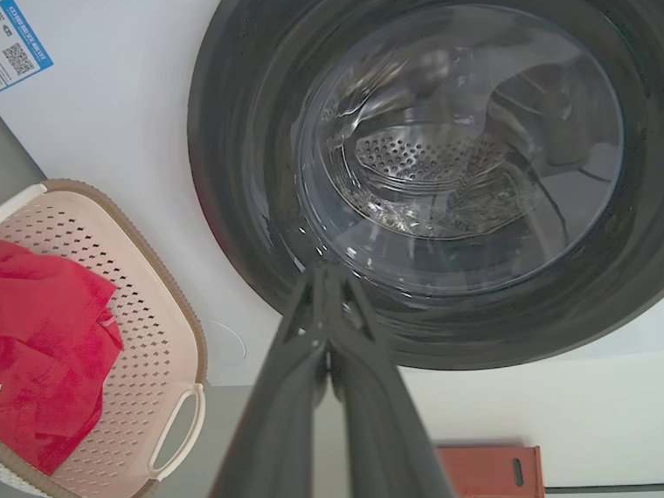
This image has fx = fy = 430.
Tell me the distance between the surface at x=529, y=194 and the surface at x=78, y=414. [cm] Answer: 57.2
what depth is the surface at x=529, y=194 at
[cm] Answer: 46.3
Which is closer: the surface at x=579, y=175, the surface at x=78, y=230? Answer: surface at x=579, y=175
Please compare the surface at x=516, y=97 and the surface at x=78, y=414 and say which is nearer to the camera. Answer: surface at x=516, y=97
